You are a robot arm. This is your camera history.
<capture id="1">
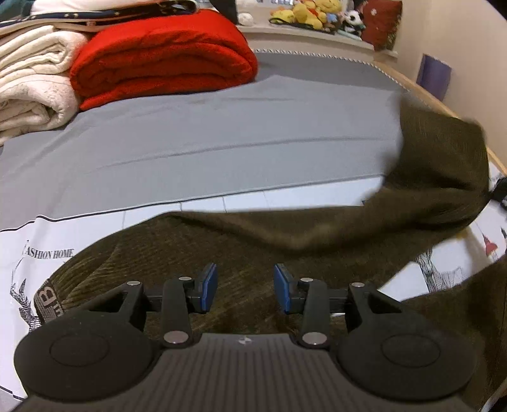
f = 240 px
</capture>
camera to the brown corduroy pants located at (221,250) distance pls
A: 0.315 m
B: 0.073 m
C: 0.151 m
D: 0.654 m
A
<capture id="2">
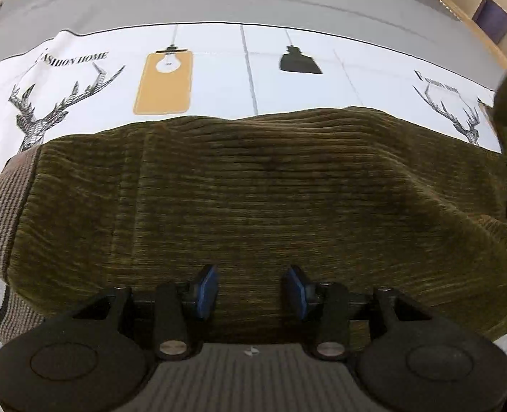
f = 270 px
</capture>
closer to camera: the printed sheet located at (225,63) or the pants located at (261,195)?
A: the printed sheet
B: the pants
B
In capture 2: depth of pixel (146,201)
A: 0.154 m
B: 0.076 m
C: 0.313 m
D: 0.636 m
A
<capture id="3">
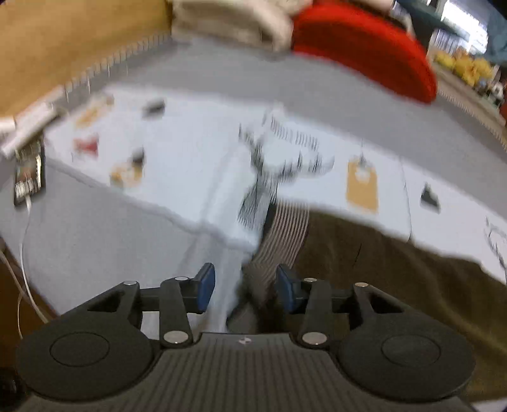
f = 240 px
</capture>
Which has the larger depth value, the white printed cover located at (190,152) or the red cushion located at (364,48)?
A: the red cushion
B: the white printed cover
A
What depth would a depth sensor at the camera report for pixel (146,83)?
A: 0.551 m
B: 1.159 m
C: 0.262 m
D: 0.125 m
A
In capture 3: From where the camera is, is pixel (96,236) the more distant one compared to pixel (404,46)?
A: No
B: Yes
A
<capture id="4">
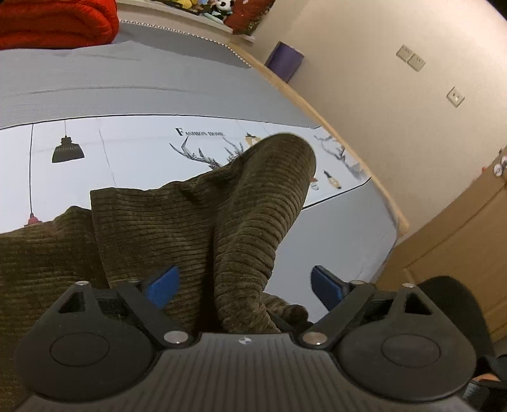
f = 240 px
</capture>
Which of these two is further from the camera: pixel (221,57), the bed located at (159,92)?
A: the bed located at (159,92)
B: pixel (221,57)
B
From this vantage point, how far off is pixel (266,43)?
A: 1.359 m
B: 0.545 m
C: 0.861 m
A
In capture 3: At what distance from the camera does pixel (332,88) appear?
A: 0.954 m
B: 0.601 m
B
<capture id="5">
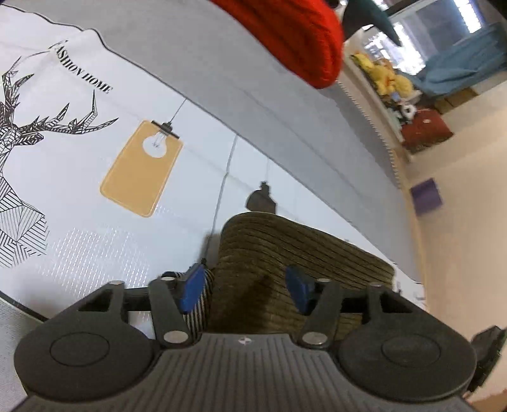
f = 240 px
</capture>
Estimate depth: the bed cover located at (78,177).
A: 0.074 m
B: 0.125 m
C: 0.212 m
C
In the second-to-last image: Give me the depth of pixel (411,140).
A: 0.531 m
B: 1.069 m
B
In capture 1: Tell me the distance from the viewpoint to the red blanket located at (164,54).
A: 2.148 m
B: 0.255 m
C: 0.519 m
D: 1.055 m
C
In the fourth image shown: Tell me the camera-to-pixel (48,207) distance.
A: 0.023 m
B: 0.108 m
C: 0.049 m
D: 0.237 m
D
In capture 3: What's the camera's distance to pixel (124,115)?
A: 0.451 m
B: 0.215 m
A
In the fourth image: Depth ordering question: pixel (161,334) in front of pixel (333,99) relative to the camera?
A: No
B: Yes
B
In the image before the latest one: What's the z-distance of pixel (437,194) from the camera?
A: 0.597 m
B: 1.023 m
B
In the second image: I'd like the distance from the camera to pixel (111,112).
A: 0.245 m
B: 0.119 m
A
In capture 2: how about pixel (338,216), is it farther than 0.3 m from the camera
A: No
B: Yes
A
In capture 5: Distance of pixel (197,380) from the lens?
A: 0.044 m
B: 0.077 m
A
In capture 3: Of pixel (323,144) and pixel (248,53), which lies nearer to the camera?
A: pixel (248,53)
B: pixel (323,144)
B
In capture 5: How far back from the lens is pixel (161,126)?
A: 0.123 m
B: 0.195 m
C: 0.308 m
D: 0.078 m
C
